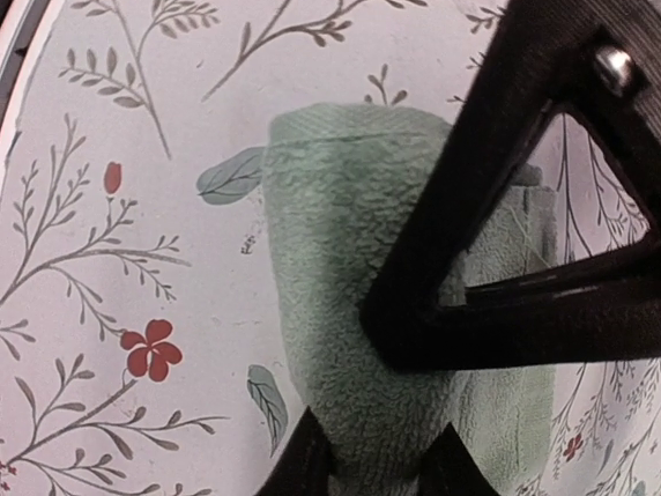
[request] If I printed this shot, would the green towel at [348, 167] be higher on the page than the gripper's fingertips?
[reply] yes
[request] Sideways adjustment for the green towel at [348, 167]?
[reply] 0.5 cm left
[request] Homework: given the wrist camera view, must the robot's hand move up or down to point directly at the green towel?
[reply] up
